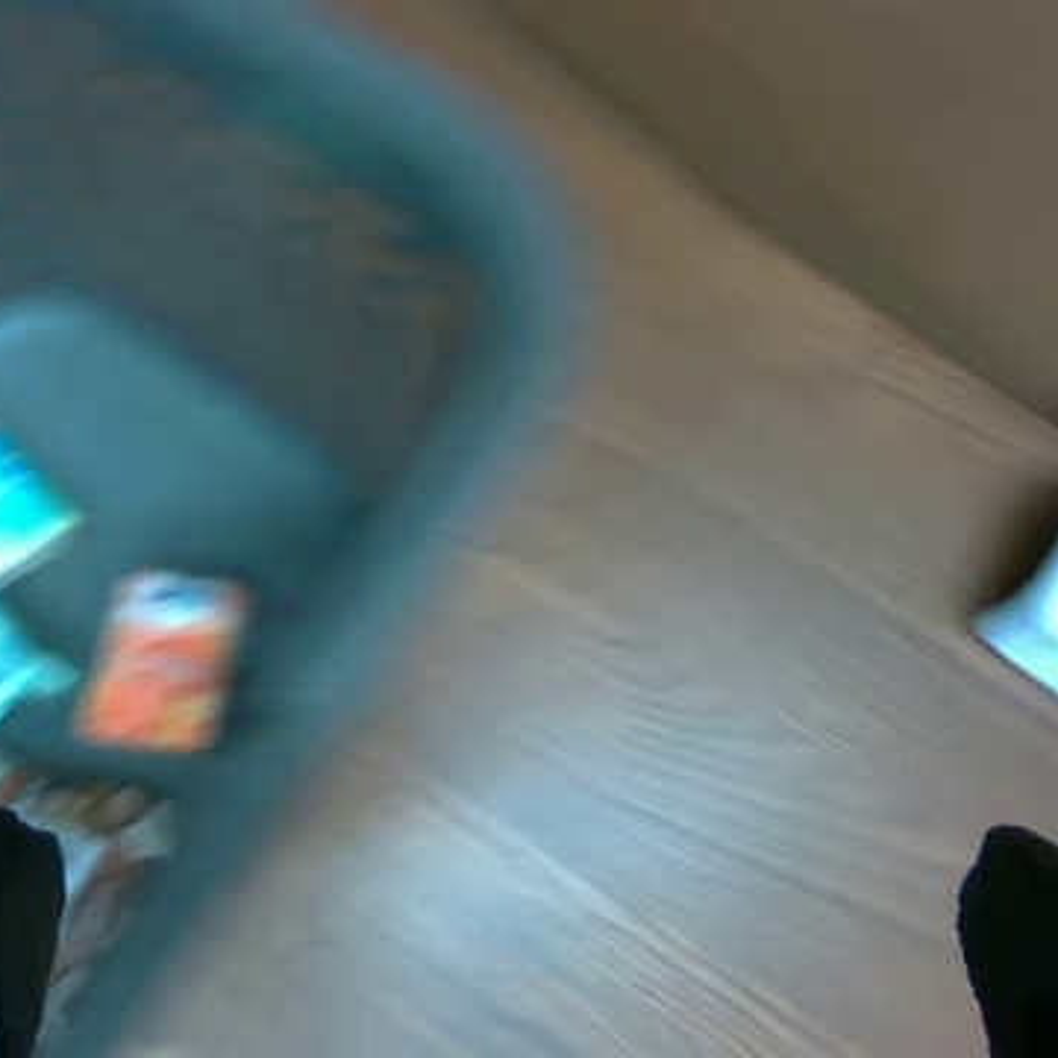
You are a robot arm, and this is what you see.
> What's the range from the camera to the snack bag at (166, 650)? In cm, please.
42 centimetres
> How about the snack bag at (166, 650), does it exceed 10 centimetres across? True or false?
false
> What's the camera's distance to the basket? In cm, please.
38 centimetres
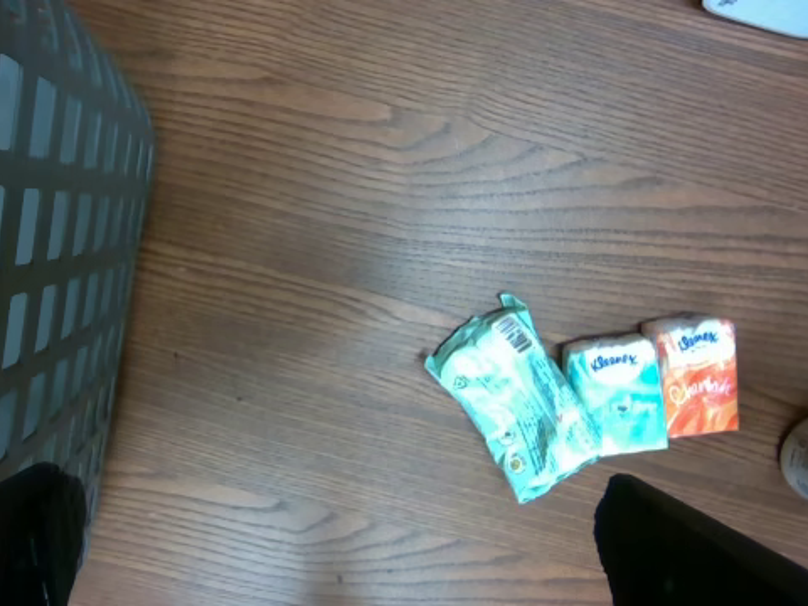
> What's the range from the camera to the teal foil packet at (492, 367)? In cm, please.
36 centimetres
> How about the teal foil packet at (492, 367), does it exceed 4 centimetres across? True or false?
true
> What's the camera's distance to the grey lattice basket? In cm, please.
17 centimetres
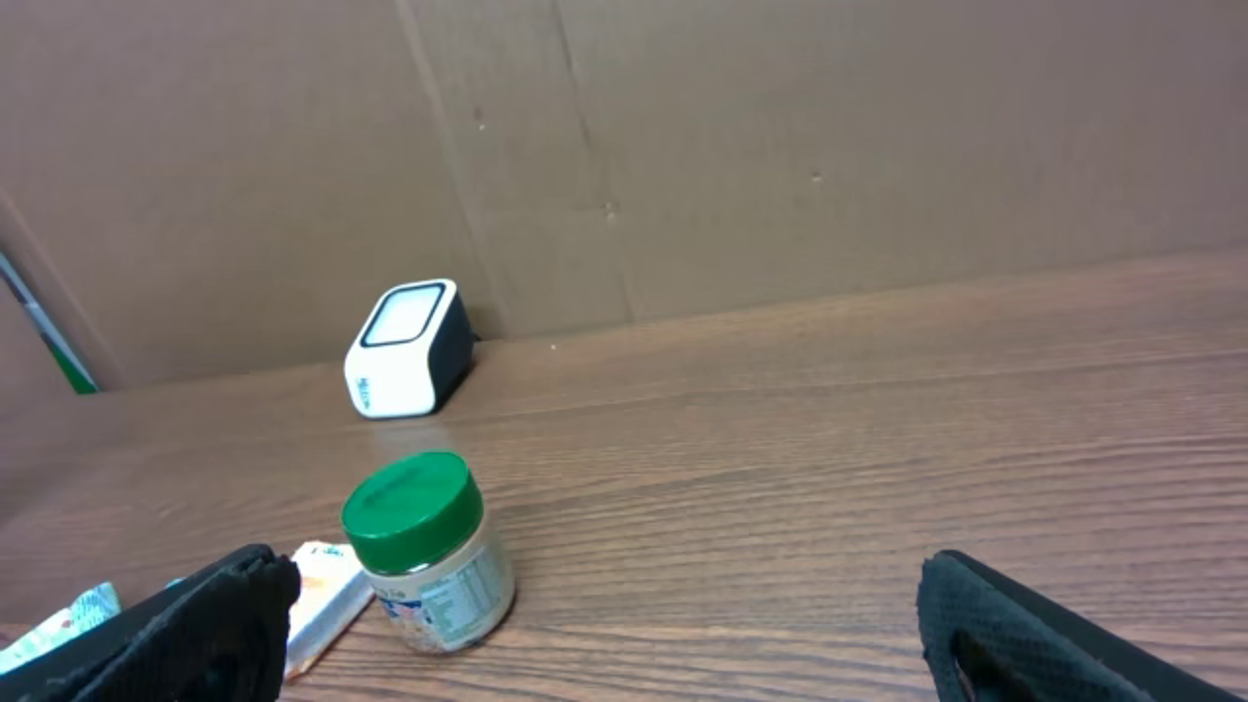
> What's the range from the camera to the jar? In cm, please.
29 centimetres
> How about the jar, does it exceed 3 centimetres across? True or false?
true
